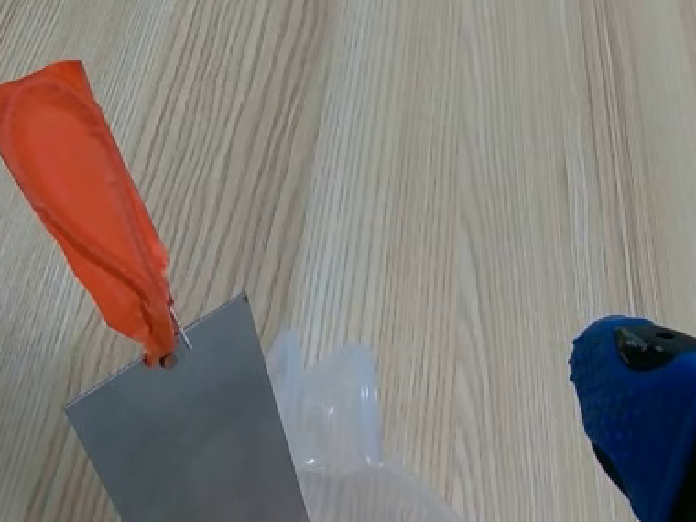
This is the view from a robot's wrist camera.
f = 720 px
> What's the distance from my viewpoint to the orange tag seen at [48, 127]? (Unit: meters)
About 0.117 meters.
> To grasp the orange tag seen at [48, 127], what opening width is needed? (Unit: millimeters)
About 16 millimeters.
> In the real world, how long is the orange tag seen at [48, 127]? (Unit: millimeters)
About 53 millimeters.
